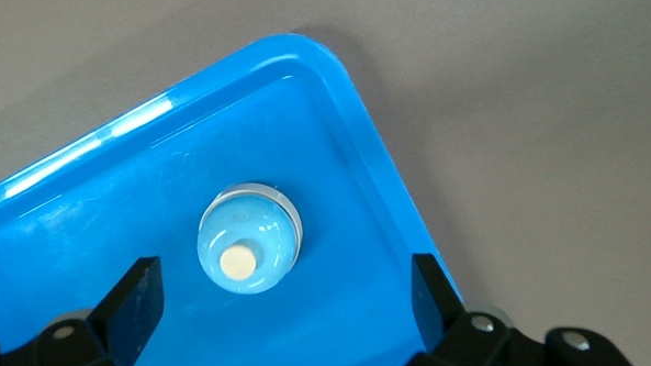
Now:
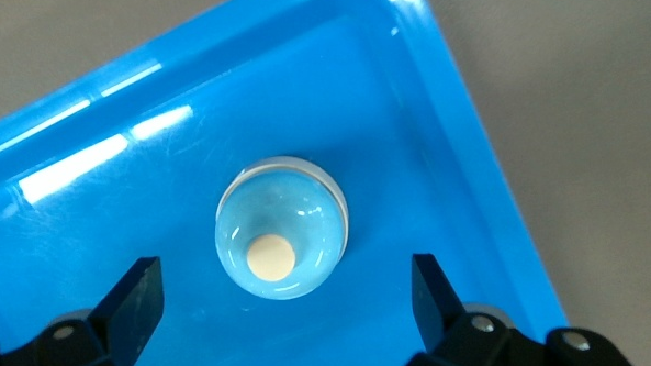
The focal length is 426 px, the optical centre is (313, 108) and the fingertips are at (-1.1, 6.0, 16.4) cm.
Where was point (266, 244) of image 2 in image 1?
[233, 253]
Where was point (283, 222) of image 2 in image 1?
[247, 235]
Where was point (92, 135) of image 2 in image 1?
[102, 170]
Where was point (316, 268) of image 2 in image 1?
[275, 268]
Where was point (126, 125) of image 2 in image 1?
[128, 161]
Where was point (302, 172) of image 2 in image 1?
[263, 195]
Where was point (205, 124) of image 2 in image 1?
[188, 159]
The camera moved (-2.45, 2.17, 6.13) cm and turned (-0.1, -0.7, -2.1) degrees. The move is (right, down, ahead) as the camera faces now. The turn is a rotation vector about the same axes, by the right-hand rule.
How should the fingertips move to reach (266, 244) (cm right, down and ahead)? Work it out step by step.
Match in image 1: (233, 253)
Lens distortion: small
Without the rotation = (233, 253) rotated by (0.1, 0.7, 2.1) degrees = (233, 249)
Disparity in x = 233 − 266 = -33 px
Pixels from centre = 233 − 313 = -80 px
Depth = (focal length × move right − pixels from centre × move ahead) / disparity = (426 × (-2.45) − (-80) × 6.13) / (-33) = (-1043.7 − (-490.4)) / (-33) = -553.3 / (-33) = 16.8 cm
Right of the camera = (x − centre x) × depth / focal length = (266 − 313) × 16.8 / 426 = -1.9 cm
Down from the camera = (y − centre y) × depth / focal length = (244 − 108) × 16.8 / 426 = 5.4 cm
Offset = (right, down, depth) − fingertips = (-1.9, 5.4, 16.8) − (-1.1, 6.0, 16.4) = (-0.8, -0.6, 0.4) cm
Between the fingers? yes
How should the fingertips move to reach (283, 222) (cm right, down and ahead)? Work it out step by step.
Match in image 1: (247, 235)
Lens distortion: small
Without the rotation = (247, 235) rotated by (0.1, 0.7, 2.1) degrees = (248, 232)
Disparity in x = 248 − 283 = -35 px
Pixels from centre = 248 − 313 = -65 px
Depth = (focal length × move right − pixels from centre × move ahead) / disparity = (426 × (-2.45) − (-65) × 6.13) / (-35) = (-1043.7 − (-398.45)) / (-35) = -645.25 / (-35) = 18.4 cm
Right of the camera = (x − centre x) × depth / focal length = (283 − 313) × 18.4 / 426 = -1.3 cm
Down from the camera = (y − centre y) × depth / focal length = (222 − 108) × 18.4 / 426 = 4.9 cm
Offset = (right, down, depth) − fingertips = (-1.3, 4.9, 18.4) − (-1.1, 6.0, 16.4) = (-0.2, -1.1, 2.0) cm
Between the fingers? no
